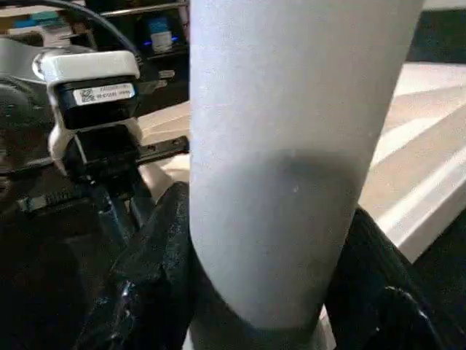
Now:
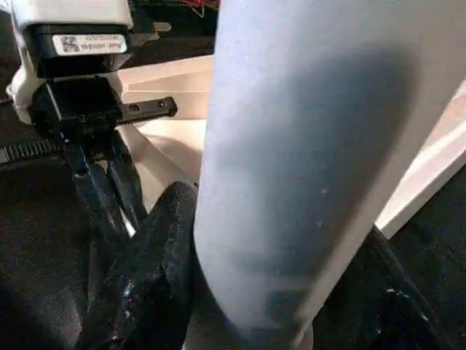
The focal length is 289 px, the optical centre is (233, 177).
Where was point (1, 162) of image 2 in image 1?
[41, 207]
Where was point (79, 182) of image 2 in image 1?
[103, 218]
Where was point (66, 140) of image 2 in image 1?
[92, 181]
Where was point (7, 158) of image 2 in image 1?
[45, 203]
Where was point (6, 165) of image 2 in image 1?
[44, 210]
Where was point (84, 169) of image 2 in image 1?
[107, 206]
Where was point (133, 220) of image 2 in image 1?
hidden
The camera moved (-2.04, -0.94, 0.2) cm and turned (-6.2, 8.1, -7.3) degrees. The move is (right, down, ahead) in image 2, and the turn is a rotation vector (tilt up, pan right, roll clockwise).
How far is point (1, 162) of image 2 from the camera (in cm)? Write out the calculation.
Match in image 1: (41, 207)
Lens distortion: small
Without the rotation = (41, 207) rotated by (6.2, -8.1, 7.3) degrees = (-25, 147)
Disparity in x = -25 - 1 = -26 px
Pixels from centre = -25 - 233 = -258 px
Depth = (focal length * move right - pixels from centre * move ahead) / disparity = (289 * (-2.04) - (-258) * 0.2) / (-26) = (-589.56 - (-51.6)) / (-26) = -537.96 / (-26) = 20.7 cm
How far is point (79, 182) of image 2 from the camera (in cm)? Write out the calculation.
Match in image 1: (103, 218)
Lens distortion: small
Without the rotation = (103, 218) rotated by (6.2, -8.1, 7.3) degrees = (49, 168)
Disparity in x = 49 - 79 = -30 px
Pixels from centre = 49 - 233 = -184 px
Depth = (focal length * move right - pixels from centre * move ahead) / disparity = (289 * (-2.04) - (-184) * 0.2) / (-30) = (-589.56 - (-36.8)) / (-30) = -552.76 / (-30) = 18.4 cm
